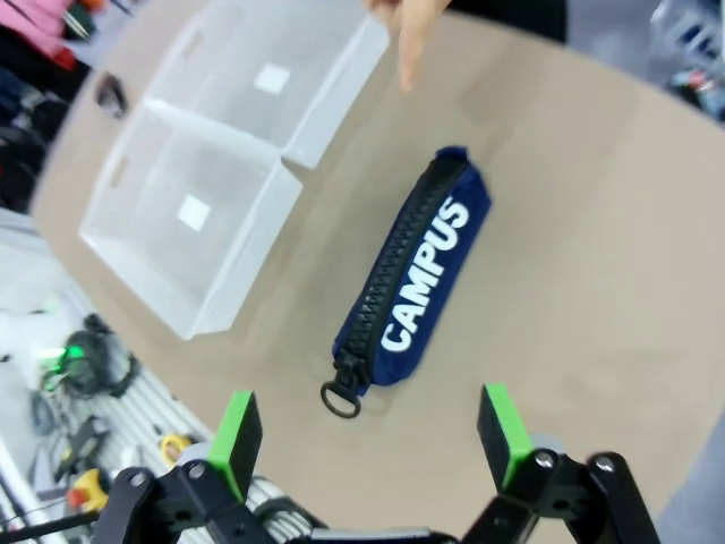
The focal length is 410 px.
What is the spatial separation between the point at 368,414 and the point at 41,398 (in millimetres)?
913

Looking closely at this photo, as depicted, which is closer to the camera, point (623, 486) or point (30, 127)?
point (623, 486)

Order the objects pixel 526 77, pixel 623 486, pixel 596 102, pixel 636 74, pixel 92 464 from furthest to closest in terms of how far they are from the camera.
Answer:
pixel 636 74 > pixel 92 464 > pixel 526 77 > pixel 596 102 > pixel 623 486

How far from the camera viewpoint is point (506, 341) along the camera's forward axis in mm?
365

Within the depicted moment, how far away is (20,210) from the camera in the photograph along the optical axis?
1993 mm

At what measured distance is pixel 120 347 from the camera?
717 millimetres

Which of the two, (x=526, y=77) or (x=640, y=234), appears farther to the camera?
(x=526, y=77)

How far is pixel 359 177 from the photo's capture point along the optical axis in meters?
0.437

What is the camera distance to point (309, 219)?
45.0 centimetres

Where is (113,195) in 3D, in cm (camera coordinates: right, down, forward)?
(-36.2, -12.4, 51.4)

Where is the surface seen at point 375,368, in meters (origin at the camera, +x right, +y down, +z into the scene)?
(0.010, 0.072, 0.330)

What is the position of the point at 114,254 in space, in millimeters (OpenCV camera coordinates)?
(-339, -36, 492)

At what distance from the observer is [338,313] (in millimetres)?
424

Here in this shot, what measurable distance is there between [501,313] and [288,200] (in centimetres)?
25.3

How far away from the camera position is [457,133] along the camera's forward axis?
0.407 meters

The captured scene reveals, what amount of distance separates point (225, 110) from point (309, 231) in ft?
0.780

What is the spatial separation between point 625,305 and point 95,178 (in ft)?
2.647

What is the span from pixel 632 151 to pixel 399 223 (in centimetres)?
26.2

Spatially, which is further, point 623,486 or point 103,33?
point 103,33

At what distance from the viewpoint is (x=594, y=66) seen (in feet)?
1.193

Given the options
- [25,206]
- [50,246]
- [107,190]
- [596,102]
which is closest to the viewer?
[596,102]

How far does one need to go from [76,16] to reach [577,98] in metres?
1.807

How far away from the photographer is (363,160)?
1.438ft
